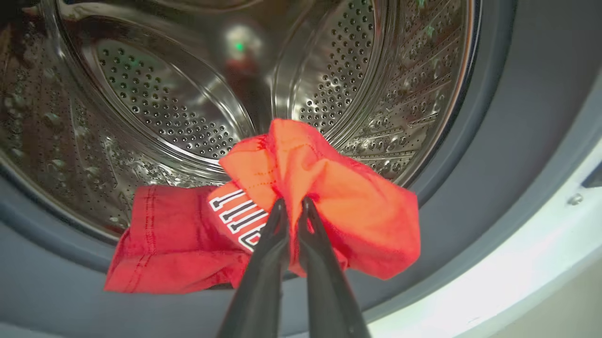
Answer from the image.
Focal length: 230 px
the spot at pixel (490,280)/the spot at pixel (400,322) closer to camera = spot at pixel (490,280)
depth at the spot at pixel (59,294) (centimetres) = 14
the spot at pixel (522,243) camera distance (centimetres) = 16
